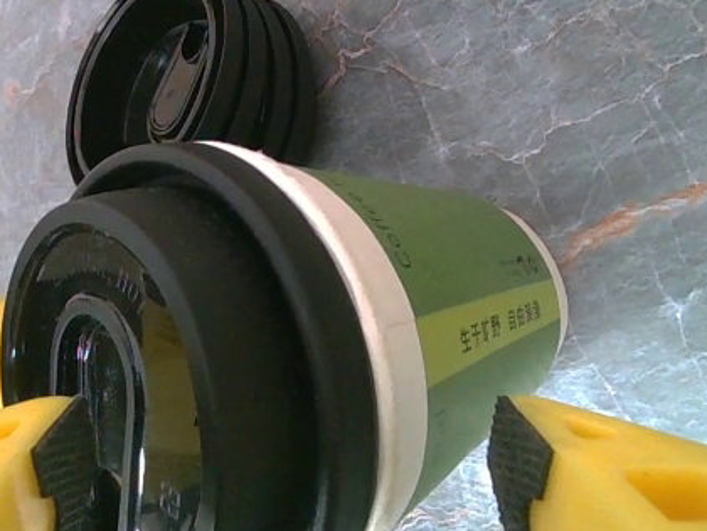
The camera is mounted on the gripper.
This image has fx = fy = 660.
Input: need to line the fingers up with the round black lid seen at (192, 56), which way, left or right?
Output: Left
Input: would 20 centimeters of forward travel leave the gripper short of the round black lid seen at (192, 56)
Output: No
